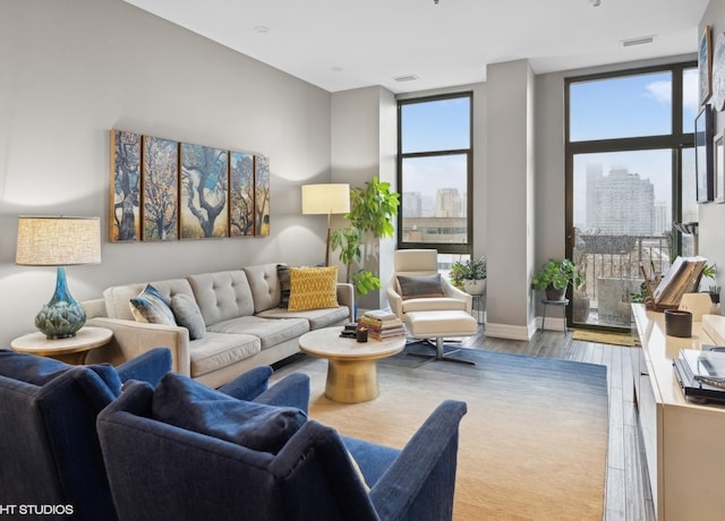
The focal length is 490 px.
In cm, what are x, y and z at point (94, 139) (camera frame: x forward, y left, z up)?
(352, 193, 87)

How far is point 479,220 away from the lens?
19.9 feet

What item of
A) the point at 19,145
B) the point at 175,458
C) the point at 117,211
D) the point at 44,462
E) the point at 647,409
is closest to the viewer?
the point at 175,458

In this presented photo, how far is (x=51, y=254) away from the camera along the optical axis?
2779 mm

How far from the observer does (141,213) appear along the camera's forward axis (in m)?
3.84

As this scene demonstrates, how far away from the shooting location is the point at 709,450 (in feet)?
4.99

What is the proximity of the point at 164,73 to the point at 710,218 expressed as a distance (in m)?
4.44

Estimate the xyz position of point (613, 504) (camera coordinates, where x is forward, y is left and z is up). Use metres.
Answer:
(2.19, -1.12, -1.09)

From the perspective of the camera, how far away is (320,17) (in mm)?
4047

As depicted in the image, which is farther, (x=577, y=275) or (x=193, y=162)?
(x=577, y=275)

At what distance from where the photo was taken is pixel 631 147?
531cm

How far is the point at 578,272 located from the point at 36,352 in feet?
17.0

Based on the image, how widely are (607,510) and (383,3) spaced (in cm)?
363

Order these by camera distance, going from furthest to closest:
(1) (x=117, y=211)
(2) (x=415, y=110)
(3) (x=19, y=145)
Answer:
1. (2) (x=415, y=110)
2. (1) (x=117, y=211)
3. (3) (x=19, y=145)

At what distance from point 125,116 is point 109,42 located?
20.5 inches

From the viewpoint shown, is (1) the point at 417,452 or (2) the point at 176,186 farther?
(2) the point at 176,186

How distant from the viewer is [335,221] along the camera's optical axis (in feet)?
20.6

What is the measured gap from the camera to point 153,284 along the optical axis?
3.66m

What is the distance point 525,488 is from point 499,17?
3601 millimetres

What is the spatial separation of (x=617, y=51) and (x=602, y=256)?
7.06ft

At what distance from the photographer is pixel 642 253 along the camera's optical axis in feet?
17.6

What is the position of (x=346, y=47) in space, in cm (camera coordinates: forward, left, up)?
(473, 16, 206)

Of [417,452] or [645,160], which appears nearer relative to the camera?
[417,452]
